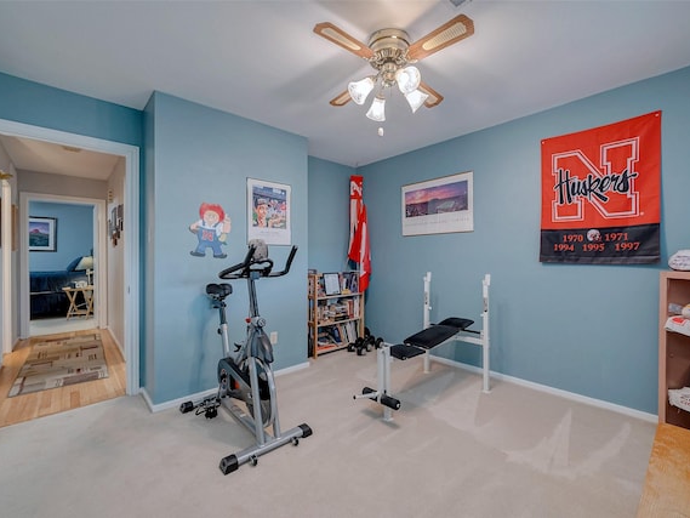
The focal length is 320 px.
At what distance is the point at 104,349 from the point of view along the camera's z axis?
4293 millimetres

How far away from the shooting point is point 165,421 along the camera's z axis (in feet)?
7.94

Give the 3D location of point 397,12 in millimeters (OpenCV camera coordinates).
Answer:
(276, -1284, 1665)

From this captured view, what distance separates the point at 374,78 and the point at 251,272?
1.51m

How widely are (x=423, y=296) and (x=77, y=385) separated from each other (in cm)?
357

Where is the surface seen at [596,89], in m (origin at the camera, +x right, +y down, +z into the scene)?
(1.94, -1.31, 2.39)

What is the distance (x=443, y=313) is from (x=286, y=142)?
8.24 ft

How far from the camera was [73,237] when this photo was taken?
7537 millimetres

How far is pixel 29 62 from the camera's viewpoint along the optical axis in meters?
2.22

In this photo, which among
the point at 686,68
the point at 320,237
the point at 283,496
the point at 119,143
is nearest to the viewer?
the point at 283,496

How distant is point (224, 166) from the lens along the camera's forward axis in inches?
115

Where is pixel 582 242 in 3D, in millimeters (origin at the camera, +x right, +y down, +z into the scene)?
(1959, -138, 2559)

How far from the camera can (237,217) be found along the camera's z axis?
118 inches

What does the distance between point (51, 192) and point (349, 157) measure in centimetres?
441

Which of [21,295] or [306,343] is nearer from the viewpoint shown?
[306,343]

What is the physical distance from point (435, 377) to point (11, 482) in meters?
3.02

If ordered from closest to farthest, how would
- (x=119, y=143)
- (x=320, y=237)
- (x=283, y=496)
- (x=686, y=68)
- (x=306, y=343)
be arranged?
1. (x=283, y=496)
2. (x=686, y=68)
3. (x=119, y=143)
4. (x=306, y=343)
5. (x=320, y=237)

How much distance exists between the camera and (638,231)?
7.48 feet

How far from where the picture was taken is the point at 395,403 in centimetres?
225

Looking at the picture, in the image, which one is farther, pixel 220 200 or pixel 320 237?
pixel 320 237

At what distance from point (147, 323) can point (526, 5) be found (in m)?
3.38

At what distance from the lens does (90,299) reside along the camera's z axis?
6.23 meters

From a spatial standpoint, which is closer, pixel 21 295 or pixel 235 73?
pixel 235 73
